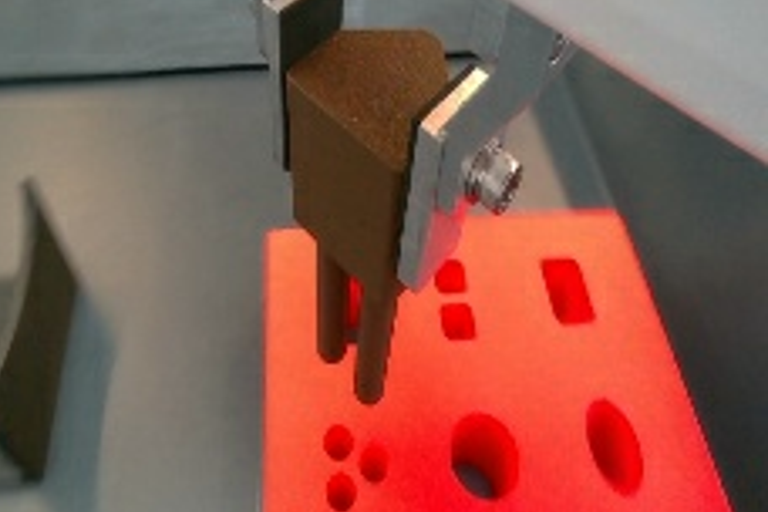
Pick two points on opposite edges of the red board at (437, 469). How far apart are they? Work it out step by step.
Actual size ≈ 22.5 cm
Endpoints: (267, 469), (712, 469)
Size in pixels = 712 - 267 = 445 px
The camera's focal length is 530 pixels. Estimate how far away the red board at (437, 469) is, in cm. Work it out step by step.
Depth = focal length * actual size / size in pixels = 530 * 22.5 / 445 = 26.8 cm
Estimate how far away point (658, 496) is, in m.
0.259
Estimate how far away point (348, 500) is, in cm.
27.5
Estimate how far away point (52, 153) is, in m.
0.440
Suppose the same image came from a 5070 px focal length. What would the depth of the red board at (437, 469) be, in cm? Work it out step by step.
Depth = focal length * actual size / size in pixels = 5070 * 22.5 / 445 = 256.3 cm
